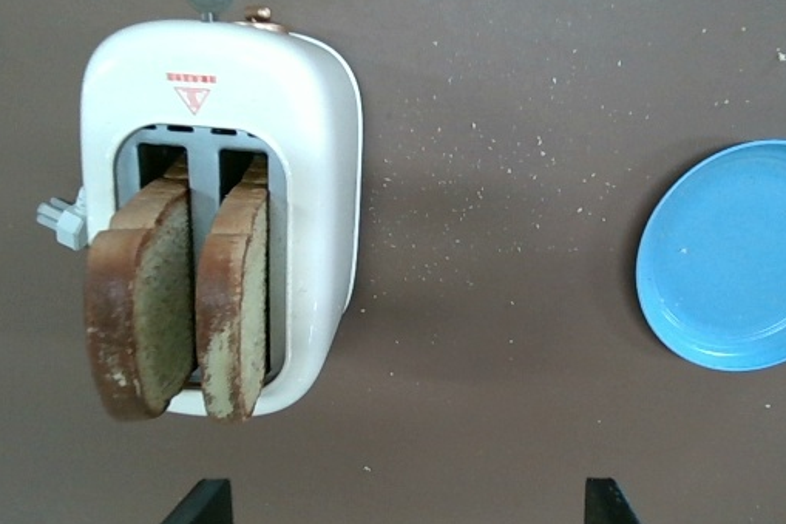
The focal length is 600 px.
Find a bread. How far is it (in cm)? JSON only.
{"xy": [139, 265], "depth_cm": 25.9}
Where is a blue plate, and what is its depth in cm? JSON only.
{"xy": [754, 262], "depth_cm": 50.6}
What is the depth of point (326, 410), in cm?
53.4
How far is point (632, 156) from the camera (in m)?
0.479
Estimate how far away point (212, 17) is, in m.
0.302
